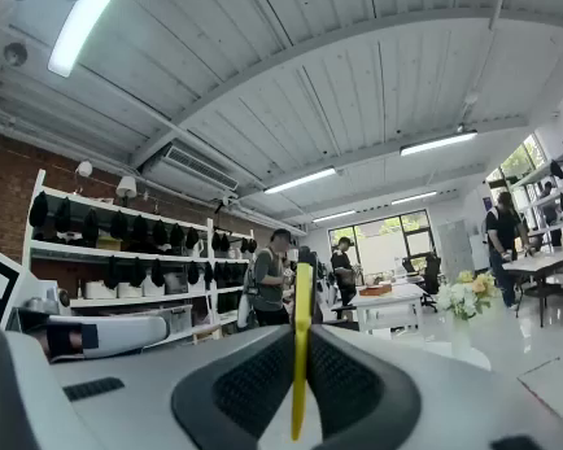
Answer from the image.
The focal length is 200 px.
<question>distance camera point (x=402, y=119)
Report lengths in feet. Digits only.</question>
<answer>7</answer>
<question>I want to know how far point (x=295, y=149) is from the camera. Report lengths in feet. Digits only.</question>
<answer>9</answer>
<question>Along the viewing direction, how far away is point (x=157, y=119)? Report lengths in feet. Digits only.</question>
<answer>6</answer>
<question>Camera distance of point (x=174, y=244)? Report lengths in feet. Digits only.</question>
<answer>7</answer>
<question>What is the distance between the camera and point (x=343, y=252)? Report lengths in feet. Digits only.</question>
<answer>10</answer>
